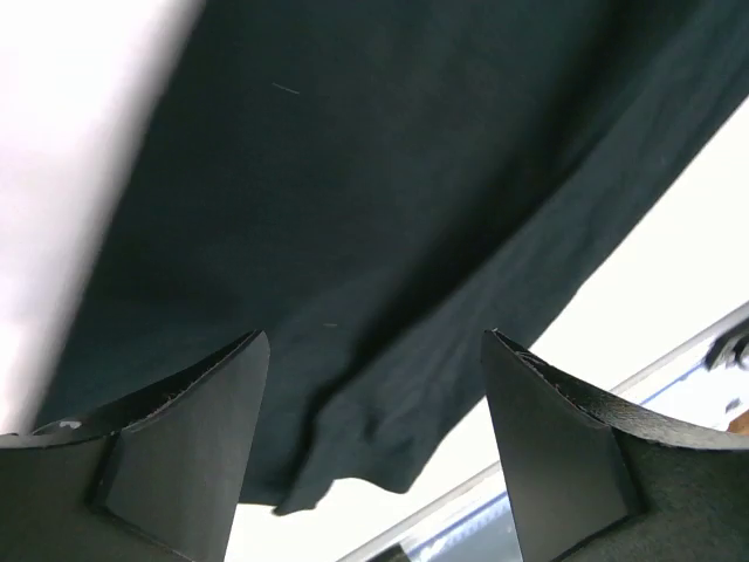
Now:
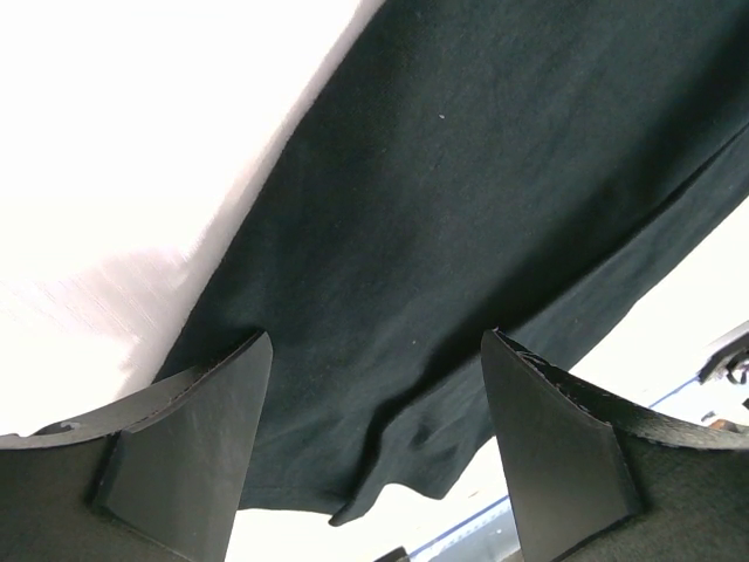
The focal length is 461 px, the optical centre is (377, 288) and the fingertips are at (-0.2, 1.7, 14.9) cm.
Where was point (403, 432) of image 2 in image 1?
[347, 422]
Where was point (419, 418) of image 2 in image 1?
[363, 407]
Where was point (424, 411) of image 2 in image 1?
[362, 399]
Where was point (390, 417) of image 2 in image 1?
[323, 404]
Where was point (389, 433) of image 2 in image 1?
[326, 421]
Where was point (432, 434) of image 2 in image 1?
[381, 425]
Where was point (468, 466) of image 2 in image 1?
[431, 458]
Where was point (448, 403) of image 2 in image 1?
[387, 390]
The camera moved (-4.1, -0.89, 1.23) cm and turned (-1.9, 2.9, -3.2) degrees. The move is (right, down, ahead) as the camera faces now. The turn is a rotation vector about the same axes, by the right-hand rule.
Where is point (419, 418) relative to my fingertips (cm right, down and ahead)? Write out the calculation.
Match in image 1: (363, 407)
Lens distortion: small
Without the rotation = (363, 407) rotated by (1.9, -2.9, 3.2) degrees = (334, 390)
Disparity in x = 334 - 419 = -85 px
Pixels from centre = 334 - 377 = -43 px
Depth = (focal length * move right - pixels from centre * move ahead) / disparity = (461 * (-4.1) - (-43) * 1.23) / (-85) = (-1890.1 - (-52.89)) / (-85) = -1837.21 / (-85) = 21.6 cm
Right of the camera = (x - centre x) * depth / focal length = (419 - 377) * 21.6 / 461 = 2.0 cm
Down from the camera = (y - centre y) * depth / focal length = (418 - 288) * 21.6 / 461 = 6.1 cm
Offset = (right, down, depth) - fingertips = (2.0, 6.1, 21.6) - (-0.2, 1.7, 14.9) = (2.2, 4.4, 6.7) cm
Would the fingertips close on that exact spot? no
